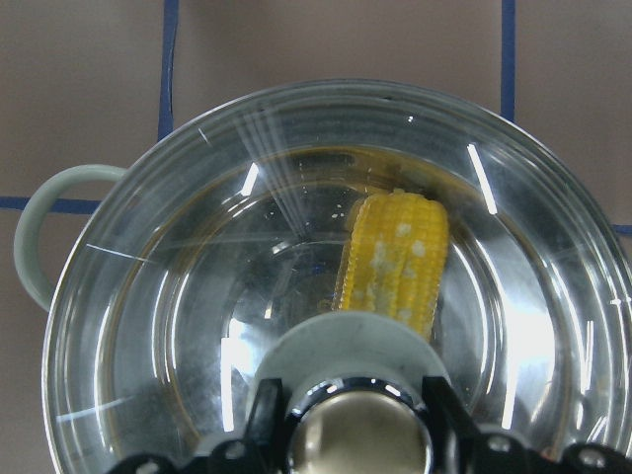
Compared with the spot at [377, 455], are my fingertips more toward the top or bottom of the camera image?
top
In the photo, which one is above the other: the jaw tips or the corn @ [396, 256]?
the corn @ [396, 256]
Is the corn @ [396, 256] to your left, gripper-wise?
no
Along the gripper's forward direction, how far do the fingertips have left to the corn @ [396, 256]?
6.8 cm
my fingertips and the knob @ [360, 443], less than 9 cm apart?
yes
